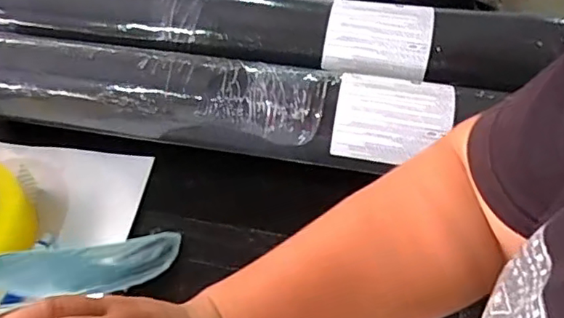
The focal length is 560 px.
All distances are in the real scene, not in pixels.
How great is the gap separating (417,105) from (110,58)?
29.6 cm

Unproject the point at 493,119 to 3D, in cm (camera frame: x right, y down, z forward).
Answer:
(12.3, -2.3, 33.1)

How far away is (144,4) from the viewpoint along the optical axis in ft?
1.93

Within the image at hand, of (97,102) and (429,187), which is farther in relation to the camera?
(97,102)

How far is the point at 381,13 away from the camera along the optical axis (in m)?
0.55

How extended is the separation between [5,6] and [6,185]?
0.21 m

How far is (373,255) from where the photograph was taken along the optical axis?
33.8cm

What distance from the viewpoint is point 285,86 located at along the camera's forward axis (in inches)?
19.97

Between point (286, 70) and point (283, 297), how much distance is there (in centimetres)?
25.4

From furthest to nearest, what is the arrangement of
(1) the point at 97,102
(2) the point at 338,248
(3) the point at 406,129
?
(1) the point at 97,102 > (3) the point at 406,129 > (2) the point at 338,248

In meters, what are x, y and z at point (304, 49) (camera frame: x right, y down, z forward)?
(0.023, -0.109, 0.556)

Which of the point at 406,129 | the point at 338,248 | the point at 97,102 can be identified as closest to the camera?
the point at 338,248

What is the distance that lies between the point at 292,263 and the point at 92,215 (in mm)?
266

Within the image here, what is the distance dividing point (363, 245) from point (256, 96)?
8.43 inches

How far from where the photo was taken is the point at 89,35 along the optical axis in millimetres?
579

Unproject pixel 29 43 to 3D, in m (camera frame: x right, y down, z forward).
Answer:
(-0.261, -0.119, 0.562)

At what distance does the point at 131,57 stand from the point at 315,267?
312 millimetres

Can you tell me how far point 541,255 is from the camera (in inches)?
10.17

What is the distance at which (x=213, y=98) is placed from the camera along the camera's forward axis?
51.3 centimetres

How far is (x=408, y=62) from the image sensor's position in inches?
21.37

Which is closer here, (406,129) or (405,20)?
(406,129)

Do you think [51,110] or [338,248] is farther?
[51,110]

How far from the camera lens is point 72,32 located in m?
0.58
